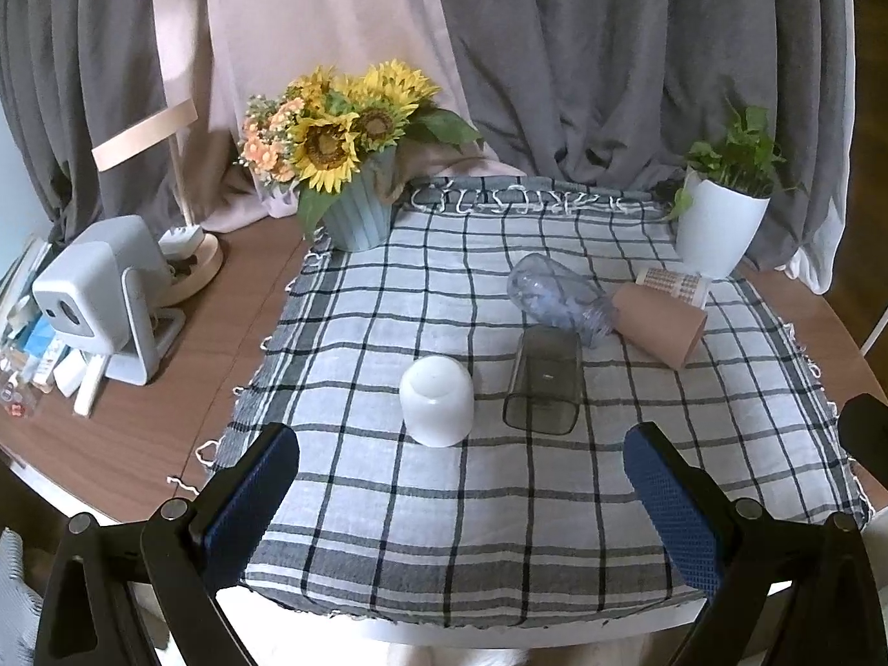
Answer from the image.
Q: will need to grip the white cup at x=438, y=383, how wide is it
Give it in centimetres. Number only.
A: 6.2
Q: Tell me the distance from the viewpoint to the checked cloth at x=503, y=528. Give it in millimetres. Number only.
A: 292
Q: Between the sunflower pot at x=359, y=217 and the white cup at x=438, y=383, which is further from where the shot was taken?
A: sunflower pot
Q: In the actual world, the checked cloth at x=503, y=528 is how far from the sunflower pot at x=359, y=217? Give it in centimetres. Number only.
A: 44.6
